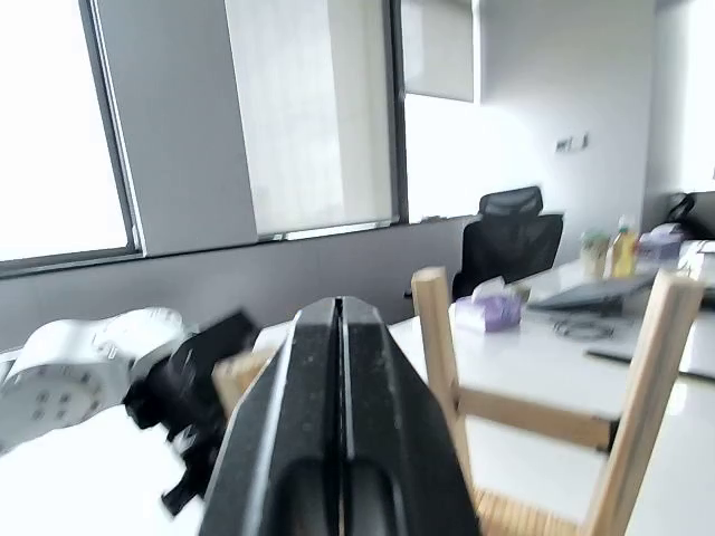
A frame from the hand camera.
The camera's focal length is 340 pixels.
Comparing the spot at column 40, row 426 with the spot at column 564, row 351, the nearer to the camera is the spot at column 40, row 426.
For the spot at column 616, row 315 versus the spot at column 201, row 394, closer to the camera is the spot at column 201, row 394.
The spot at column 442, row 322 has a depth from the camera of 23.7 cm.
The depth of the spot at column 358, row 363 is 6.7 cm.
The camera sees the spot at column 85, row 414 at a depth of 23.4 cm.
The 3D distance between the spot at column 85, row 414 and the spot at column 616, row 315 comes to 96.1 cm.
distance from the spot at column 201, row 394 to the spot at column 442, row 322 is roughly 16.3 cm
